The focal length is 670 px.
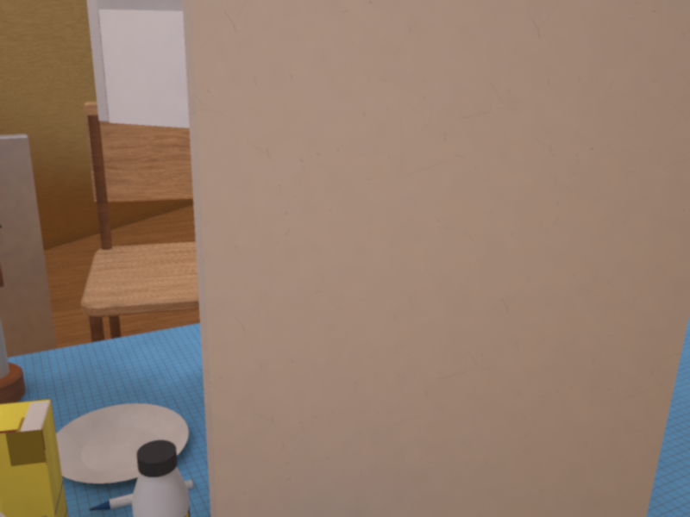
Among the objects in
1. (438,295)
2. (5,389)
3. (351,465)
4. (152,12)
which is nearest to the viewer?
(438,295)

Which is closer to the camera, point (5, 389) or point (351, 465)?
point (351, 465)

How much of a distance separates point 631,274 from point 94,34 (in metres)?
0.61

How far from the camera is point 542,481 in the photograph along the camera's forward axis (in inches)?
17.16

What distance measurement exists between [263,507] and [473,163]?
0.23 metres

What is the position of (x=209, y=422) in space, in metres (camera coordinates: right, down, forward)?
(-0.076, 0.091, 0.372)

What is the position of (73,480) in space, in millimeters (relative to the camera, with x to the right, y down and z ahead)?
(-281, 230, 692)

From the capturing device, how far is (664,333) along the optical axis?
417mm

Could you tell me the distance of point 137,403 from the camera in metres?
0.80

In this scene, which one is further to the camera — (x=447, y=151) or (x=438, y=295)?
(x=438, y=295)

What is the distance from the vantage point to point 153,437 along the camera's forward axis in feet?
2.49

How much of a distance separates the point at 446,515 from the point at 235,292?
0.682ft

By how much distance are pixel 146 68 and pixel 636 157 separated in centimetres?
53.8

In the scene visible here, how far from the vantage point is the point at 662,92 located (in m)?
0.36

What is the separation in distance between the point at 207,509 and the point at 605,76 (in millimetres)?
533

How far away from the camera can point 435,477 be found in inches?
16.36

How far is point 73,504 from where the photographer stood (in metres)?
0.66

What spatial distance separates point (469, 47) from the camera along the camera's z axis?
330mm

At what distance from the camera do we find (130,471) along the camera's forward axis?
2.263ft

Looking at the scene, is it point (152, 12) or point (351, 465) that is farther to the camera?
point (152, 12)

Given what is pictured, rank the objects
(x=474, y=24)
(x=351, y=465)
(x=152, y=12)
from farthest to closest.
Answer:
(x=152, y=12) → (x=351, y=465) → (x=474, y=24)

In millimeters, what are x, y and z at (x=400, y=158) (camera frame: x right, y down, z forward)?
(28, -51, 341)

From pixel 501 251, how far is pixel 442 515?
7.06 inches
